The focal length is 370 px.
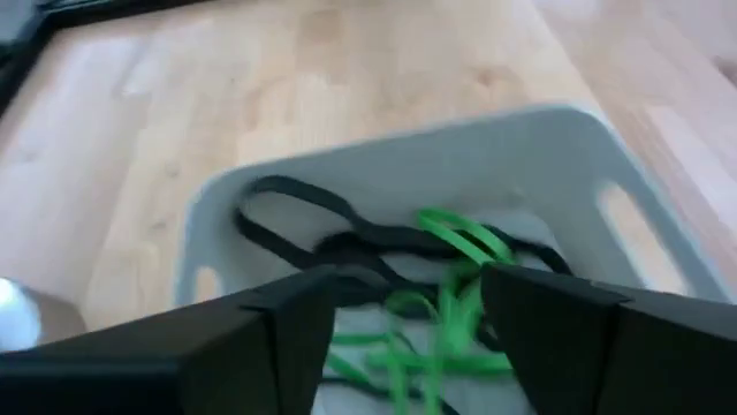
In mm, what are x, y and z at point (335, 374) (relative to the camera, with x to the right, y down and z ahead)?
(-17, 75, 173)

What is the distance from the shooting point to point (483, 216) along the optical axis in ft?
0.668

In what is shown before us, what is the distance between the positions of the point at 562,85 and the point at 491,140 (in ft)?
0.416

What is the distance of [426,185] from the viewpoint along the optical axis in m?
0.183

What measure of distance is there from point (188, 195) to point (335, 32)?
18.0 cm

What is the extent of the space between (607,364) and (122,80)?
0.388 m

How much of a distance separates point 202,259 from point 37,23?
0.396 meters

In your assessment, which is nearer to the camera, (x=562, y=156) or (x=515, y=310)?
(x=515, y=310)

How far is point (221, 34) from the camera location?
33.4 cm

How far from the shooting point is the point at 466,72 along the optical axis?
0.273 metres

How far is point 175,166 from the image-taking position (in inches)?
10.31

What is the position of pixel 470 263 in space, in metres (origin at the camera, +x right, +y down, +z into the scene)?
(0.049, 0.026, 0.185)

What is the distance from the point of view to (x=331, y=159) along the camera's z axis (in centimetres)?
16.2

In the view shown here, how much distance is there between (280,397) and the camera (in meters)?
0.066

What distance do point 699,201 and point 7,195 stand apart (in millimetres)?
448

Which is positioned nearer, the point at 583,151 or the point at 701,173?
the point at 583,151

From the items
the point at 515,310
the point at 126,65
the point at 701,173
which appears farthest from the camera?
the point at 126,65

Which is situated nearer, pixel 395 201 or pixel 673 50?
pixel 395 201

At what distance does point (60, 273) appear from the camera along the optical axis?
230mm

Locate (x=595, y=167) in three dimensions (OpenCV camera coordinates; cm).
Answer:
(10.4, -2.0, 17.1)

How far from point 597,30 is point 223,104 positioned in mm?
289

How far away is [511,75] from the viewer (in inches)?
10.46

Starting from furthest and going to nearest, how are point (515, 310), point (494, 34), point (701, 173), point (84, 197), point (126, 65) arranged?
point (126, 65) > point (494, 34) > point (84, 197) > point (701, 173) > point (515, 310)
